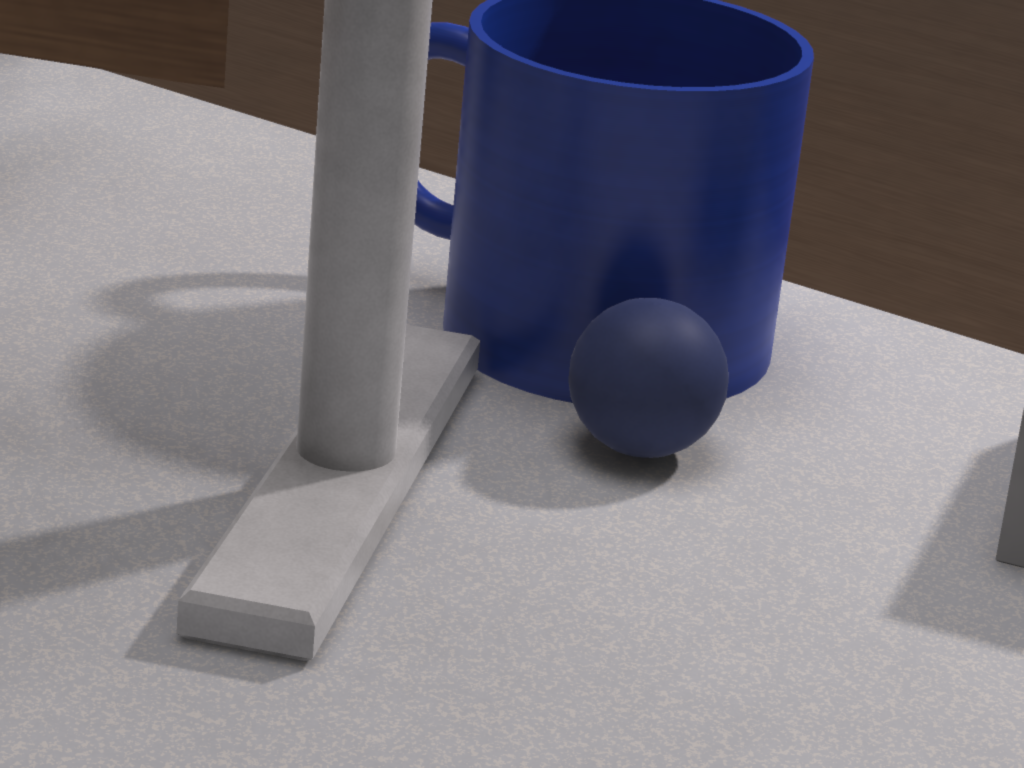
### If I drew a straight line from the spot at (19,5) to the mug at (618,175), how long would it be? A rough figure will do.
16 centimetres.

### What is the depth value of the spot at (932,669)? A rough figure will do.
59 centimetres.

### Tell me how far into the scene the ball at (648,377) sits, measured from the camera. A rough figure will do.
65 centimetres.

### Need depth of the mug at (618,175) from the camera. A rough figure will do.
67 centimetres.

### How far does the spot at (410,94) lie from the point of view of this shot? A rough figure will do.
59 centimetres.

